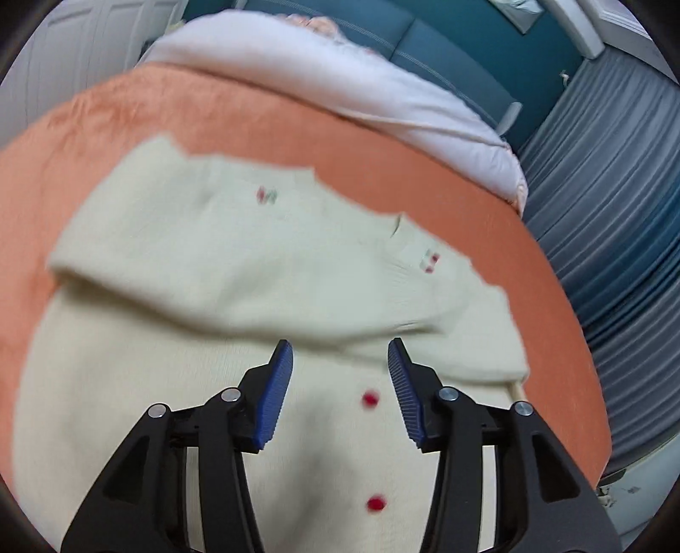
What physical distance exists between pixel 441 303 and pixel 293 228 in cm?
17.2

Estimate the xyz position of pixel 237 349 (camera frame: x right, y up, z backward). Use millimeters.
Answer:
(-69, -49, -161)

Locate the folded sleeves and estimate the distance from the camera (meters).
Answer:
(238, 264), 0.184 meters

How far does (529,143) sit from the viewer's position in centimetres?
146.3

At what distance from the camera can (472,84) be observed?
1154 mm

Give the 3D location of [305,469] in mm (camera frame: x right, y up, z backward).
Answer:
(-21, -116, -125)

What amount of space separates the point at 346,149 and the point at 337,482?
500mm

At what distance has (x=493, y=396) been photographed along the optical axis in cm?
22.1

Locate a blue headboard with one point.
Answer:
(425, 33)

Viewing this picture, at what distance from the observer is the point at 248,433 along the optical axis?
0.207 feet

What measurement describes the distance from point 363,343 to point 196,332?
123 millimetres

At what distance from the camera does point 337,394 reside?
16.6 centimetres

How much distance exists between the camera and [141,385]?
0.369ft

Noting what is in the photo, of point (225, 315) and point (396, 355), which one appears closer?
point (396, 355)

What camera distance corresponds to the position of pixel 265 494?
10.8cm

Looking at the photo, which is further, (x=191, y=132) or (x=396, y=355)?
(x=191, y=132)

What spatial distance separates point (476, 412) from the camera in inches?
2.50

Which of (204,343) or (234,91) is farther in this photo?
(234,91)

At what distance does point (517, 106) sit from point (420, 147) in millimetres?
1344
